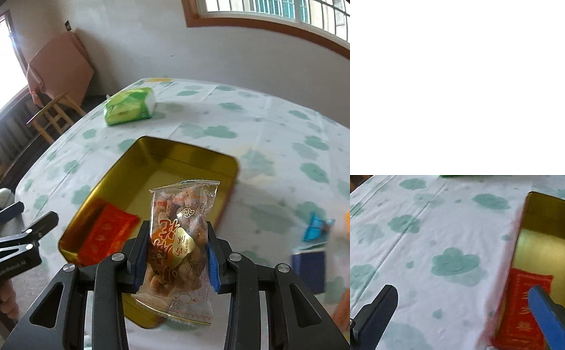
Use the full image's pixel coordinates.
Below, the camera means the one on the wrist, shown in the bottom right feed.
Query: What's the range from the camera to the red packet at x=522, y=317, in inches? Reply in plain English.
Result: I'd estimate 7.1 in.
Query: Checking: how far is the point at x=492, y=258 from my camera right now, in inches? Reply in plain English.
Result: 9.5 in.
Query: Is the point at x=558, y=217 further away from the camera than the point at x=474, y=305? True or false?
Result: true
Query: How far is the point at x=399, y=255 from where the picture was taken, in inches? Reply in plain English.
Result: I'd estimate 10.0 in.
Query: Need depth of the point at x=516, y=265 from the camera. I need it in inches. Reply in plain English.
Result: I'd say 9.0 in.
Query: Of the two, the point at x=532, y=290 and the point at x=393, y=224, which is closest to the camera? Reply in plain English.
Result: Pretty sure it's the point at x=532, y=290.
